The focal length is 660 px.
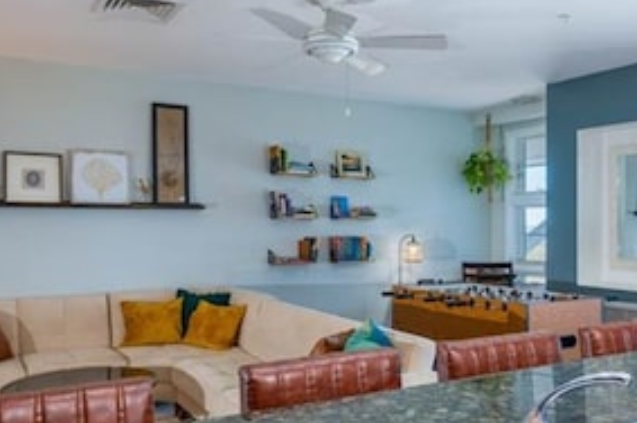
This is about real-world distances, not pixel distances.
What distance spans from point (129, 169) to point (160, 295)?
1026 mm

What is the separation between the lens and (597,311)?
4.31 metres

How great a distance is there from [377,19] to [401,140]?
2.75m

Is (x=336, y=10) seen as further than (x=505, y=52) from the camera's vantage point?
No

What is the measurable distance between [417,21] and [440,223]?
322cm

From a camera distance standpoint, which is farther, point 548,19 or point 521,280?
point 521,280

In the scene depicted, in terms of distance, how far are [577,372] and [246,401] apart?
766 mm

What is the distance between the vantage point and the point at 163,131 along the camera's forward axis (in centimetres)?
541

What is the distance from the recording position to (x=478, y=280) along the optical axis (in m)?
6.19

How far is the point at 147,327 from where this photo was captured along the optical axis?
4787mm

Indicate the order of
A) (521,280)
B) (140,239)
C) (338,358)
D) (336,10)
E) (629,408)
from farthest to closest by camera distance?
(521,280) → (140,239) → (336,10) → (338,358) → (629,408)

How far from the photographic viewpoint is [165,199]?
17.7ft

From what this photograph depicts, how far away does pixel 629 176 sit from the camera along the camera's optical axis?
5.40 meters

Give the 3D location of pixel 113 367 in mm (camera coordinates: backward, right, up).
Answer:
(-4288, -1298, -995)

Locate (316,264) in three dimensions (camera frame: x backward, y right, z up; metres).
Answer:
(-6.13, -0.01, -0.48)

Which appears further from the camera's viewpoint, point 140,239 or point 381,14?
point 140,239

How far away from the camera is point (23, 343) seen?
4639 millimetres

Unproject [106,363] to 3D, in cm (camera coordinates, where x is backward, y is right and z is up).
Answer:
(-426, -133, -96)

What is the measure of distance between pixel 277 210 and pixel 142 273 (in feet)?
4.13

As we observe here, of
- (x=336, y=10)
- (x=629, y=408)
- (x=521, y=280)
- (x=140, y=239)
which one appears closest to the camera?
(x=629, y=408)

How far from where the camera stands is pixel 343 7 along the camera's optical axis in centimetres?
363

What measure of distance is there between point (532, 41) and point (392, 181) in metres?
2.45

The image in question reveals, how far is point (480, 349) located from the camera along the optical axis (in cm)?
190
